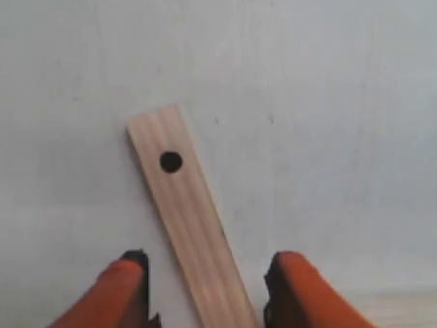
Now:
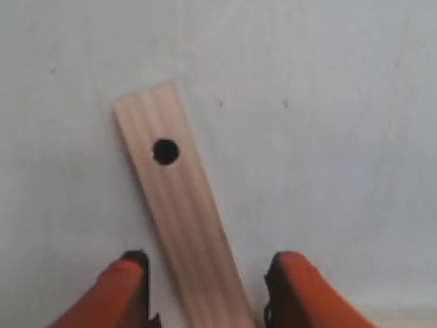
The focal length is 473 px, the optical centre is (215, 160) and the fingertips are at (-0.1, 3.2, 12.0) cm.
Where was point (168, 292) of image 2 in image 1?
[175, 283]
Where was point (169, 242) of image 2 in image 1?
[175, 239]
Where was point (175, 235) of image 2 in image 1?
[180, 233]
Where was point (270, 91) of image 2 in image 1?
[258, 109]
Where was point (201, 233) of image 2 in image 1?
[203, 230]
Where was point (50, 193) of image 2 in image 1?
[71, 200]
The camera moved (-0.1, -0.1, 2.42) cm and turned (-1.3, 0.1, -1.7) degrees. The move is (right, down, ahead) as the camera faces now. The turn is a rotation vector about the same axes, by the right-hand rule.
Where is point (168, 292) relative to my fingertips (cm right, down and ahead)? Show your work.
Match in image 1: (175, 283)
Lens distortion: small
Corrected for the turn = (175, 283) rotated by (1.3, -0.1, 1.7) degrees = (171, 270)
Disparity in y = 270 − 292 = -22 px
Pixels from centre = 270 − 160 = 110 px
Depth = (focal length × move down − pixels from centre × move ahead) ÷ disparity = (473 × (-0.1) − 110 × 2.42) ÷ (-22) = (-47.3 − 266.2) ÷ (-22) = -313.5 ÷ (-22) = 14.2 cm
Right of the camera = (x − centre x) × depth ÷ focal length = (168 − 215) × 14.2 ÷ 473 = -1.4 cm
Down from the camera = (y − centre y) × depth ÷ focal length = (292 − 160) × 14.2 ÷ 473 = 4.0 cm
From the fingertips = (right, down, depth) − fingertips = (-1.4, 4.0, 14.2) − (-0.1, 3.2, 12.0) = (-1.3, 0.8, 2.2) cm
Is that point where the fingertips would close? no
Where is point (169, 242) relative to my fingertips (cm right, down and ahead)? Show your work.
Match in image 1: (175, 239)
Lens distortion: small
Corrected for the turn = (175, 239) rotated by (1.3, -0.1, 1.7) degrees = (172, 227)
Disparity in y = 227 − 242 = -15 px
Pixels from centre = 227 − 160 = 67 px
Depth = (focal length × move down − pixels from centre × move ahead) ÷ disparity = (473 × (-0.1) − 67 × 2.42) ÷ (-15) = (-47.3 − 162.14) ÷ (-15) = -209.44 ÷ (-15) = 14.0 cm
Right of the camera = (x − centre x) × depth ÷ focal length = (169 − 215) × 14.0 ÷ 473 = -1.4 cm
Down from the camera = (y − centre y) × depth ÷ focal length = (242 − 160) × 14.0 ÷ 473 = 2.4 cm
From the fingertips = (right, down, depth) − fingertips = (-1.4, 2.4, 14.0) − (-0.1, 3.2, 12.0) = (-1.3, -0.8, 2.0) cm
Is that point where the fingertips would close? no
